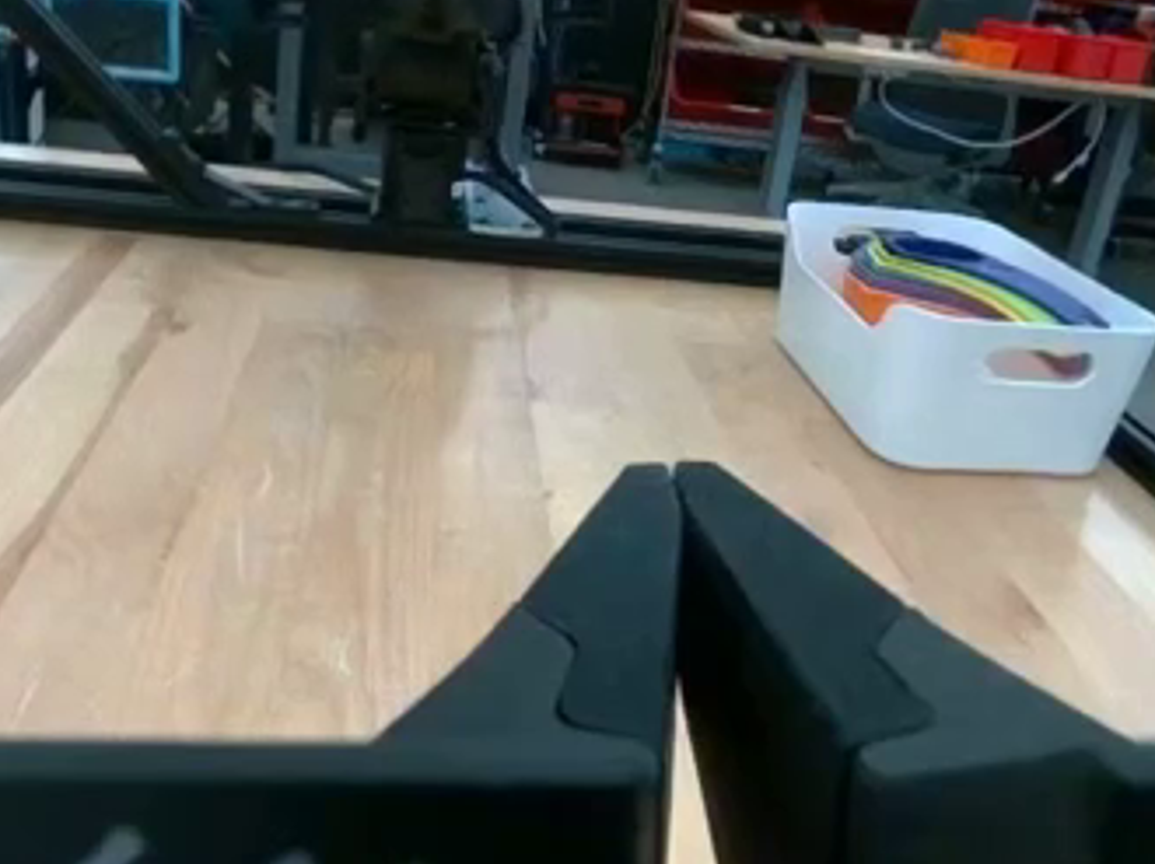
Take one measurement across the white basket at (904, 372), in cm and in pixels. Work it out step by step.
Actual size ≈ 18.7 cm
Edges: (779, 325), (1145, 362)
Size in pixels = sqrt((1145 - 779)^2 + (362 - 325)^2) = 368 px
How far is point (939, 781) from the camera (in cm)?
4.9
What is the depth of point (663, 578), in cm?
7.9
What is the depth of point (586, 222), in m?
0.779
